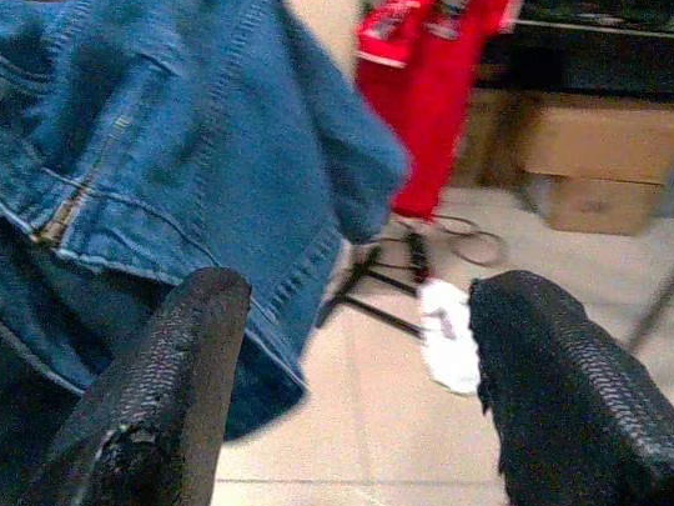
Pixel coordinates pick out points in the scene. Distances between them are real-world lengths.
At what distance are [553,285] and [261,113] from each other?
234 mm

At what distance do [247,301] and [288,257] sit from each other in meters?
0.208

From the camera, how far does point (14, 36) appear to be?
196mm

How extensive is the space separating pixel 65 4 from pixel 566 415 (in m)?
0.253

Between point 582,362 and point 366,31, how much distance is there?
975 mm

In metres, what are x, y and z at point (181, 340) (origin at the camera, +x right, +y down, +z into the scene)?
(-0.022, 0.012, 0.069)

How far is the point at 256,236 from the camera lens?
0.292 meters

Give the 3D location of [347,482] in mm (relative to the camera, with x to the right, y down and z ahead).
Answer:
(18, 412, 901)

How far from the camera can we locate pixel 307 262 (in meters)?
0.321

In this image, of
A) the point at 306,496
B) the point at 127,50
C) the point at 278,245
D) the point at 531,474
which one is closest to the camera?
the point at 531,474

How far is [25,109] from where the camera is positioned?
0.195 meters

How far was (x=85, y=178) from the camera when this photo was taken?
20.0cm

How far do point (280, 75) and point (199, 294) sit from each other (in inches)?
9.54

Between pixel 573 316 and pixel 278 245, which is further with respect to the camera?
pixel 278 245

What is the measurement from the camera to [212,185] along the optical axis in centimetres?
26.4

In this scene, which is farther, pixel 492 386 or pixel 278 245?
pixel 278 245

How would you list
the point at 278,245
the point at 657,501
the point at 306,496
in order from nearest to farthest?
the point at 657,501
the point at 278,245
the point at 306,496

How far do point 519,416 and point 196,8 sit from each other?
26.2 cm

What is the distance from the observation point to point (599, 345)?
0.232 feet

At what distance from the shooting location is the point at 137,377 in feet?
0.206

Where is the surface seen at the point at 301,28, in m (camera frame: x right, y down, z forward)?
(-0.024, -0.148, 0.322)

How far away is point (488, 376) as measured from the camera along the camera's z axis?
9.4cm
